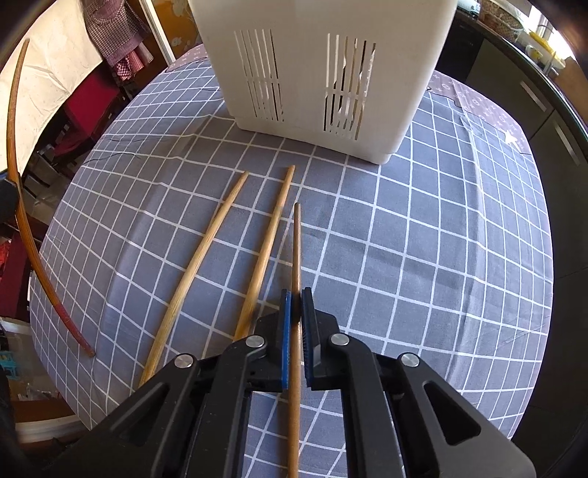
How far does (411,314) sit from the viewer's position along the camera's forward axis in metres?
0.123

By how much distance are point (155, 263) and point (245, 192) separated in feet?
0.279

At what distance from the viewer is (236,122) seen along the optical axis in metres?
0.169

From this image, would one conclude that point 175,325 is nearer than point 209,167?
Yes

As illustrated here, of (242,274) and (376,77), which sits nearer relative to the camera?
(376,77)

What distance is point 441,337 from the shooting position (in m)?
0.115

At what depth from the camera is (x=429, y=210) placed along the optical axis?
0.469 feet

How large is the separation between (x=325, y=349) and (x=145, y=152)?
235 millimetres

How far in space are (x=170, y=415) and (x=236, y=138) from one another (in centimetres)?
19.1

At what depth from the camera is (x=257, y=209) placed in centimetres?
15.1

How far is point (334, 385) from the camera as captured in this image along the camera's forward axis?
0.223 ft

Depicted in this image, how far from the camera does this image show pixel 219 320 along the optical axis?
0.130 meters

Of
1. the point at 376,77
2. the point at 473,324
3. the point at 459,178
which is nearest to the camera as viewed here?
the point at 376,77

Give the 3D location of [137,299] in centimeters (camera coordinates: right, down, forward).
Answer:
(-11.5, 4.3, 13.6)

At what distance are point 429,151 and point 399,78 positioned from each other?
0.102 m

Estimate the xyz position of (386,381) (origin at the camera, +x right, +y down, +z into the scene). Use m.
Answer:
(0.034, 0.049, 0.065)

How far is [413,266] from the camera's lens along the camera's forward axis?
0.132 meters

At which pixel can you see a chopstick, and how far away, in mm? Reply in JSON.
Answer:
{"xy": [296, 250], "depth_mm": 138}
